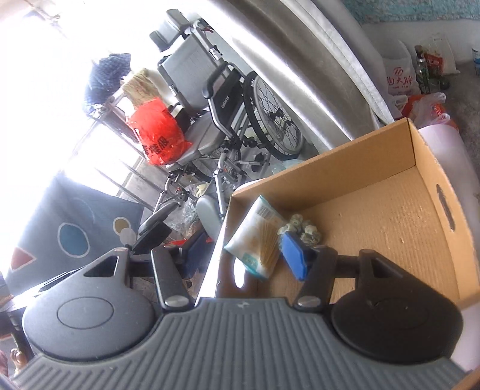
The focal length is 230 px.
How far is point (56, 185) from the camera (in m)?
1.014
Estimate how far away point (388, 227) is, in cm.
32.5
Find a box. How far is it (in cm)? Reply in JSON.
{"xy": [375, 222], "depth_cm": 34.6}
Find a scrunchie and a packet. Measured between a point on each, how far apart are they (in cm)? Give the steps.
Scrunchie: at (309, 232), depth ≈ 39.7 cm
Packet: at (258, 237), depth ≈ 39.6 cm
Offset in the image plane ≈ 9.5 cm
Depth offset = 39.7 − 39.6 = 0.1 cm
Total distance = √(offset in the image plane² + depth offset²) = √(9.5² + 0.1²) = 9.5 cm
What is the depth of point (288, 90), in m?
0.665
